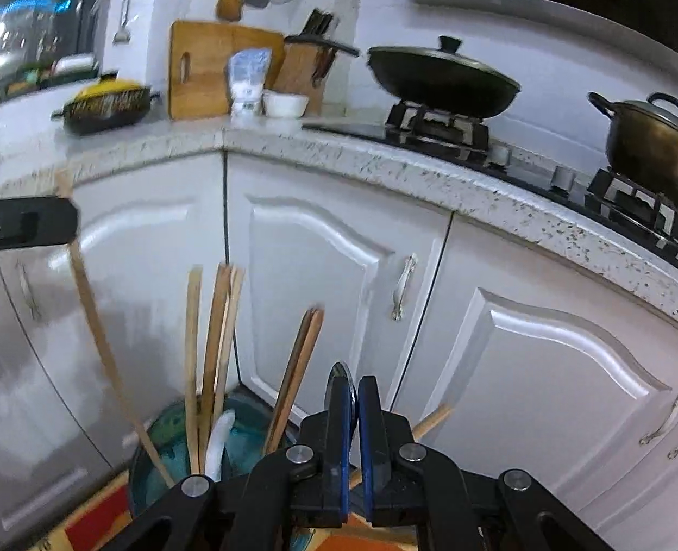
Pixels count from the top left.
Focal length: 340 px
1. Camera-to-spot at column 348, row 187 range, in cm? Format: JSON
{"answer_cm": 46.8}
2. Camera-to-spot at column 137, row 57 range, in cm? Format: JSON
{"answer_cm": 73.9}
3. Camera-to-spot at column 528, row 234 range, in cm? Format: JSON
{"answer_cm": 32.1}
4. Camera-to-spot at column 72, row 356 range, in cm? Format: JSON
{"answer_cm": 46.3}
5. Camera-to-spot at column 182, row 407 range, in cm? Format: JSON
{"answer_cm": 19.0}
